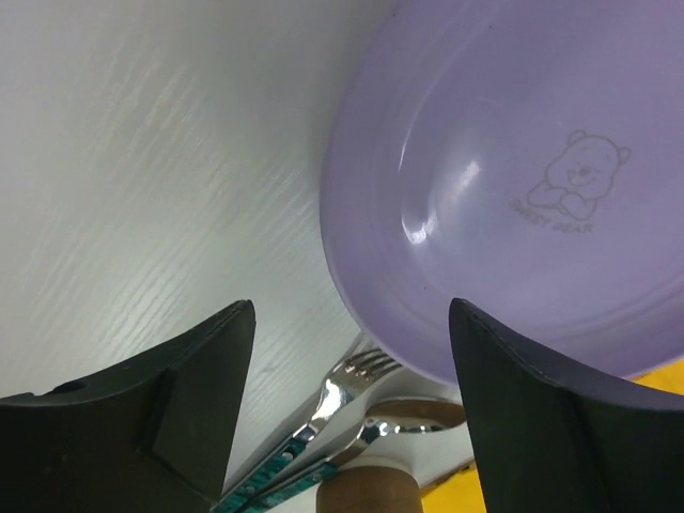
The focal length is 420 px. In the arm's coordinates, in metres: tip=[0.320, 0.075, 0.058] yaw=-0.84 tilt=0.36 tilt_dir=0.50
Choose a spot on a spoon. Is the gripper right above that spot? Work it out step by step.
Spoon: pixel (404, 416)
Spot straight below the gripper: (343, 256)
Offset right in the image ~ 0.029 m
Offset up in the image ~ -0.092 m
Image right, in the arm's axes = (cos(yaw), sin(yaw)) = (cos(-0.84), sin(-0.84)) = (0.667, -0.745)
Image up, in the arm's axes = (-sin(yaw), cos(yaw)) = (0.745, 0.667)
Move = offset right * image right + offset up * image up = 0.029 * (0.667, -0.745) + (-0.092) * (0.745, 0.667) = (-0.049, -0.083) m
Goal = tip + move = (0.320, 0.075) + (-0.049, -0.083) = (0.271, -0.008) m
Length of the move = sqrt((-0.049)**2 + (-0.083)**2) = 0.096 m
Lined up (within 0.02 m)? 0.096 >= 0.02, so no
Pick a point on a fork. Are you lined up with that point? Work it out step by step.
Fork: pixel (357, 373)
Spot straight below the gripper: (343, 256)
Offset right in the image ~ 0.005 m
Offset up in the image ~ -0.072 m
Image right, in the arm's axes = (cos(yaw), sin(yaw)) = (cos(-0.84), sin(-0.84)) = (0.667, -0.745)
Image up, in the arm's axes = (-sin(yaw), cos(yaw)) = (0.745, 0.667)
Move = offset right * image right + offset up * image up = 0.005 * (0.667, -0.745) + (-0.072) * (0.745, 0.667) = (-0.050, -0.052) m
Goal = tip + move = (0.320, 0.075) + (-0.050, -0.052) = (0.270, 0.023) m
Length of the move = sqrt((-0.050)**2 + (-0.052)**2) = 0.072 m
Lined up (within 0.02 m)? 0.072 >= 0.02, so no
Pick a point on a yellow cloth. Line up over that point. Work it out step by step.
Yellow cloth: pixel (460, 496)
Spot straight below the gripper: (343, 256)
Offset right in the image ~ 0.078 m
Offset up in the image ~ -0.204 m
Image right, in the arm's axes = (cos(yaw), sin(yaw)) = (cos(-0.84), sin(-0.84)) = (0.667, -0.745)
Image up, in the arm's axes = (-sin(yaw), cos(yaw)) = (0.745, 0.667)
Move = offset right * image right + offset up * image up = 0.078 * (0.667, -0.745) + (-0.204) * (0.745, 0.667) = (-0.100, -0.194) m
Goal = tip + move = (0.320, 0.075) + (-0.100, -0.194) = (0.220, -0.119) m
Length of the move = sqrt((-0.100)**2 + (-0.194)**2) = 0.218 m
Already lined up (within 0.02 m)? 0.218 >= 0.02, so no
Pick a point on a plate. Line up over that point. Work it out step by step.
Plate: pixel (504, 173)
Spot straight below the gripper: (343, 256)
Offset right in the image ~ 0.065 m
Offset up in the image ~ 0.036 m
Image right, in the arm's axes = (cos(yaw), sin(yaw)) = (cos(-0.84), sin(-0.84)) = (0.667, -0.745)
Image up, in the arm's axes = (-sin(yaw), cos(yaw)) = (0.745, 0.667)
Move = offset right * image right + offset up * image up = 0.065 * (0.667, -0.745) + 0.036 * (0.745, 0.667) = (0.070, -0.024) m
Goal = tip + move = (0.320, 0.075) + (0.070, -0.024) = (0.390, 0.051) m
Length of the move = sqrt(0.070**2 + (-0.024)**2) = 0.074 m
Already lined up (within 0.02 m)? 0.074 >= 0.02, so no
